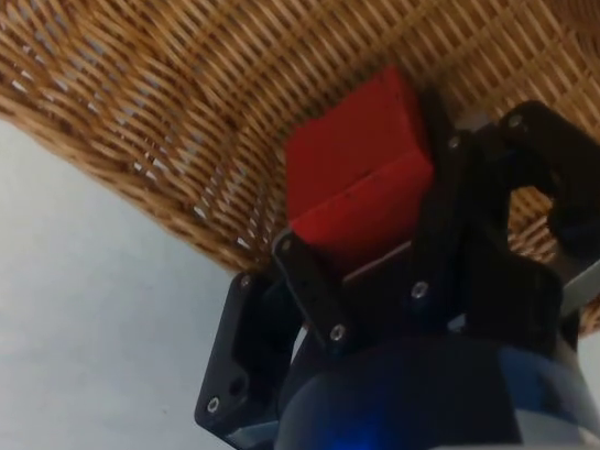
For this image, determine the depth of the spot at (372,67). 277 mm.
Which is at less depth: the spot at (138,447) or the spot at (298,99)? The spot at (298,99).
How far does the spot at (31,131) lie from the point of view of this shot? 243 mm.
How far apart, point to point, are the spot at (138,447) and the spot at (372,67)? 376 mm.
